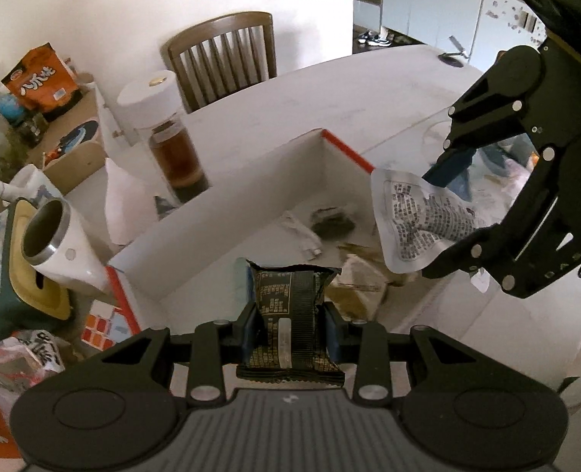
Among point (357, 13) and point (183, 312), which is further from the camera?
point (357, 13)

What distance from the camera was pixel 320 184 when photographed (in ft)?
1.249

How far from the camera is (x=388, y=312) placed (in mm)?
296

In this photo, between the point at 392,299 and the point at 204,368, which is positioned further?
the point at 392,299

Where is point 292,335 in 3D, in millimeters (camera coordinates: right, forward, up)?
(1, 119, -43)

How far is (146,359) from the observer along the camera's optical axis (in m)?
0.069

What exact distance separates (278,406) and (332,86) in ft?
2.066

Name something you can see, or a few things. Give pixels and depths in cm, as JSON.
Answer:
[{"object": "wooden chair", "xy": [224, 54], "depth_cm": 93.9}, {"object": "black snack packet", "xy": [288, 314], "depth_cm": 12.2}, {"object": "open white box", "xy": [253, 199], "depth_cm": 33.2}, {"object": "white packet", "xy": [418, 219], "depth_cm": 17.5}]

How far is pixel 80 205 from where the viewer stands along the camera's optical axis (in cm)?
43.9

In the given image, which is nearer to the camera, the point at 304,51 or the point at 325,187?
the point at 325,187

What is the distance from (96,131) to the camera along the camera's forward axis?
50.7 centimetres

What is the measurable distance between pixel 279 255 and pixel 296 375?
245 millimetres

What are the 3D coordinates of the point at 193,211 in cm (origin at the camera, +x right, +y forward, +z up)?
(-10.1, 28.6, 2.6)

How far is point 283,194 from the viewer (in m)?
0.356

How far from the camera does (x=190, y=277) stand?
34.8 cm

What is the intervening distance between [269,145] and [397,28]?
2.551m

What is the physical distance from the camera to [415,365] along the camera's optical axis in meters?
0.076

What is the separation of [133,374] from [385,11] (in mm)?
2986
